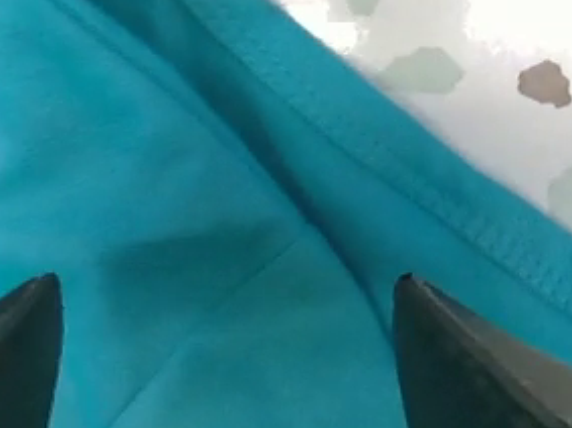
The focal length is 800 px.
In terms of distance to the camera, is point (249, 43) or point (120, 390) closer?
point (249, 43)

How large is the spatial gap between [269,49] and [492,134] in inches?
1.93

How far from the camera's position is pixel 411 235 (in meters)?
0.167

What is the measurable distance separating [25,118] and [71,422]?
0.075 meters

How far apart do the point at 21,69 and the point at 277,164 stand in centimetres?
5.8

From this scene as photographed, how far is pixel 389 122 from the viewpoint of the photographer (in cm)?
16.5

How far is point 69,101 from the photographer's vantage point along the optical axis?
0.166 m

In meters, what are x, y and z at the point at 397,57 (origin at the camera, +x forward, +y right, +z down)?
(0.165, 0.023, -0.032)

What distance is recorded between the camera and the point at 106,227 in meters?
0.174

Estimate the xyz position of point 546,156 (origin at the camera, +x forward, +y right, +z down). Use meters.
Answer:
(0.167, 0.053, -0.012)

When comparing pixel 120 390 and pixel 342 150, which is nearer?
pixel 342 150

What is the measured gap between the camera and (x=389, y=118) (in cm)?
16.5

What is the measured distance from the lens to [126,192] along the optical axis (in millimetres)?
171

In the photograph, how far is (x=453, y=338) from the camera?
0.110 m

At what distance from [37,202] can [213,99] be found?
0.047m

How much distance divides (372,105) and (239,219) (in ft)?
0.120

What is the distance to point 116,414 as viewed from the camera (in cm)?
18.9

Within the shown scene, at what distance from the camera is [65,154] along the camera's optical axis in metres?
0.171

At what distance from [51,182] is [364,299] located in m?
0.073

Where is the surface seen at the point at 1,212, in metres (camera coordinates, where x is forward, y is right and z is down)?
(0.177, -0.065, 0.000)
